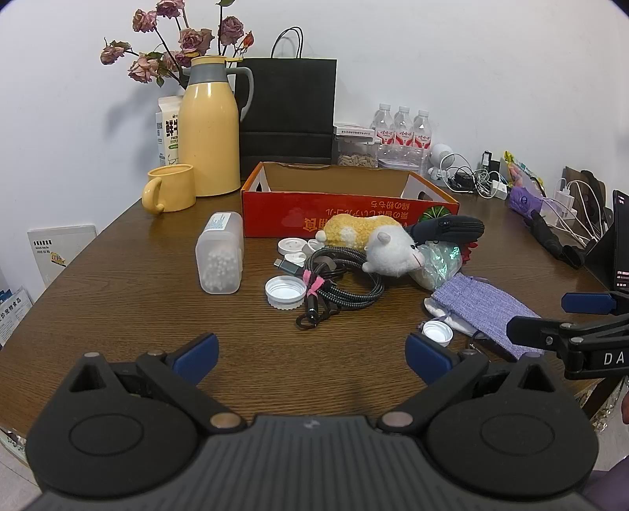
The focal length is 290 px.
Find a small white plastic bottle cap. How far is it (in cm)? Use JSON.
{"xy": [285, 290], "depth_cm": 28.9}
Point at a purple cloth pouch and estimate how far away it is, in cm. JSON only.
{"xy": [521, 201], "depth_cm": 65.2}
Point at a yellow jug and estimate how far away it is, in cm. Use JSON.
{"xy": [208, 123], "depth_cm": 52.1}
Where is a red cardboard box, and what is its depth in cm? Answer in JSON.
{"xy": [287, 199], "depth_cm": 39.4}
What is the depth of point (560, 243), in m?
0.465
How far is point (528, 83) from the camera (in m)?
0.716
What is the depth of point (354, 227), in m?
0.352
